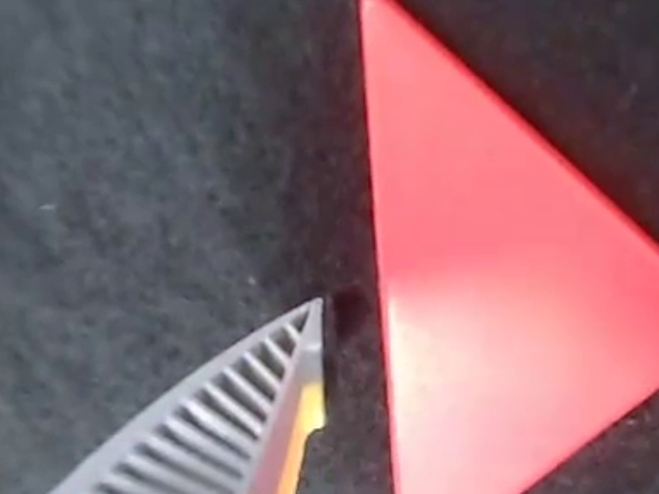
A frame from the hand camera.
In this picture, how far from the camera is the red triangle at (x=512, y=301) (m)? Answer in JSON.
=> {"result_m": 0.111}
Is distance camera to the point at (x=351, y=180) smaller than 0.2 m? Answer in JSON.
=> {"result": true}
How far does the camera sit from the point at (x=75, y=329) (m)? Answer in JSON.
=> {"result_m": 0.120}
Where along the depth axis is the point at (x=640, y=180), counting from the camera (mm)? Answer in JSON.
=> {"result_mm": 103}
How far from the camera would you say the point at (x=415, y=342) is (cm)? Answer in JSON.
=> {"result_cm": 11.6}
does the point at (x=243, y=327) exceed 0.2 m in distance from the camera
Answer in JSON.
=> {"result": false}
